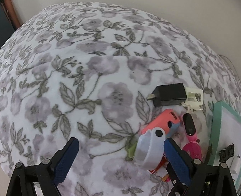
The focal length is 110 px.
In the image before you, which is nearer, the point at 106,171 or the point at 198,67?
the point at 106,171

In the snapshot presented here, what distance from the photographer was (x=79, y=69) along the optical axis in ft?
0.690

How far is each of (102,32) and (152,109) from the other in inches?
9.29

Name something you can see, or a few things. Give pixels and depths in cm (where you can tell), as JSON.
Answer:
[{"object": "floral blanket", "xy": [67, 92], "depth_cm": 19.2}, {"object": "white wristband", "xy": [149, 148]}, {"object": "coral case", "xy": [160, 121], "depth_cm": 16.6}, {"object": "pink smartwatch", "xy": [190, 128]}, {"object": "cream hair clip", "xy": [194, 97], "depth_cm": 18.7}, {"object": "black charger", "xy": [170, 94], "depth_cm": 16.4}]

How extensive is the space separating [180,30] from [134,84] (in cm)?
30.6

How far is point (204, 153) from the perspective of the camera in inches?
6.51

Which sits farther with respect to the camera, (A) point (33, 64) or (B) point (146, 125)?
(A) point (33, 64)

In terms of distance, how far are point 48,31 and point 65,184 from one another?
434mm

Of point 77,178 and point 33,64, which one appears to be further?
point 33,64

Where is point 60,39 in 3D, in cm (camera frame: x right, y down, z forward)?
(-16.9, -16.9, 24.7)

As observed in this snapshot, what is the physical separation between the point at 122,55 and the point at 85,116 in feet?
0.490

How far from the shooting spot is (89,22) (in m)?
0.280

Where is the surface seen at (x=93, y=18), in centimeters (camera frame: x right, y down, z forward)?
(-9.0, -27.3, 29.2)

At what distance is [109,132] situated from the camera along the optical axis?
0.173 m

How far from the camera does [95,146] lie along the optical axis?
0.163 metres

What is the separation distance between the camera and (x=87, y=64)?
214mm

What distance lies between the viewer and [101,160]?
6.10 inches

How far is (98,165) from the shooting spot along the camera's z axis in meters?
0.152
